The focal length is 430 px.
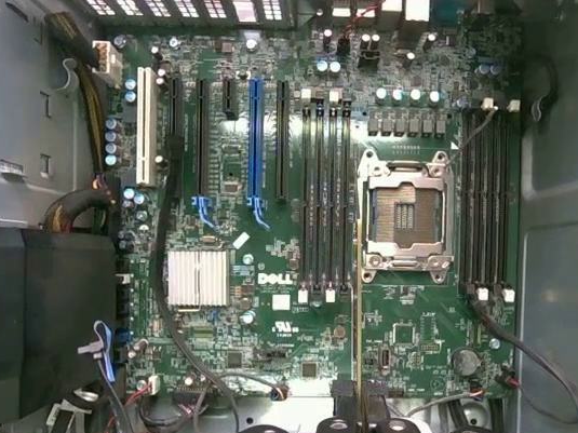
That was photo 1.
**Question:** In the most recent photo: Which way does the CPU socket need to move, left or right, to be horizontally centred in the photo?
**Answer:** Left

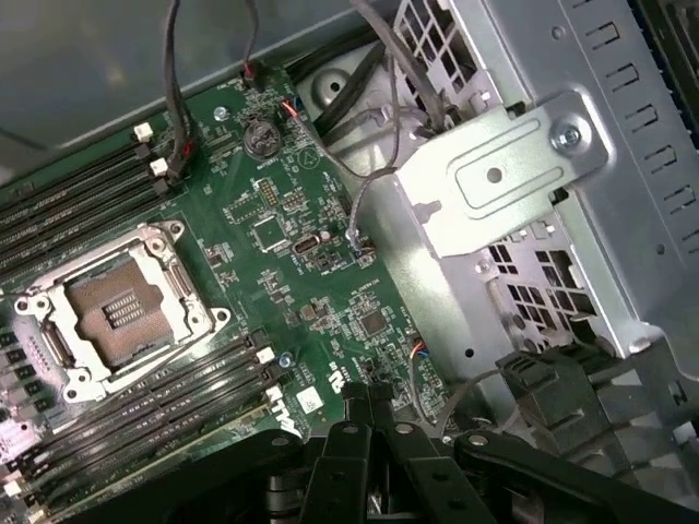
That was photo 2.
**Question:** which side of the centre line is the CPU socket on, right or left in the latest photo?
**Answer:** Left

